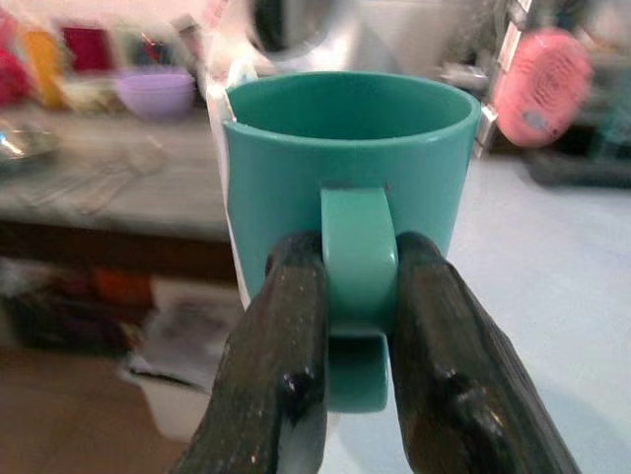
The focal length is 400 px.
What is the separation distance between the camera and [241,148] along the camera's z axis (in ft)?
0.330

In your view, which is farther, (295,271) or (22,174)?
(22,174)

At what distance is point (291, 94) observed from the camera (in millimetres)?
160

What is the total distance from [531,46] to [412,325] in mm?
618

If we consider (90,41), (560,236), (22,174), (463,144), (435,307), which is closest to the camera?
(435,307)

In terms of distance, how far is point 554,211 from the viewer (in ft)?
1.518

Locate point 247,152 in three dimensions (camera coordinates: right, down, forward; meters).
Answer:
(-0.016, -0.019, 0.099)

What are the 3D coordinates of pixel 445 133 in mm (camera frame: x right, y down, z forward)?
(30, -22, 93)

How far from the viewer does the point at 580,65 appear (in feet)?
1.815

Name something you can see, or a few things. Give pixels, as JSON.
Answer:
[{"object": "mug", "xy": [345, 138]}]

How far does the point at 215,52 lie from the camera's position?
79.7 centimetres

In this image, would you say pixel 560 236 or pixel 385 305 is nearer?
pixel 385 305

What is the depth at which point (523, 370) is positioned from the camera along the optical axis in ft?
0.207

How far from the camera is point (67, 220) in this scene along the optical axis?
41.0cm

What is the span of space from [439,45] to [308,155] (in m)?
0.977

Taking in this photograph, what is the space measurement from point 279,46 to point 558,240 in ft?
1.934

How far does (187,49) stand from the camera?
0.952 meters

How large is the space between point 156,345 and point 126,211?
0.559 metres
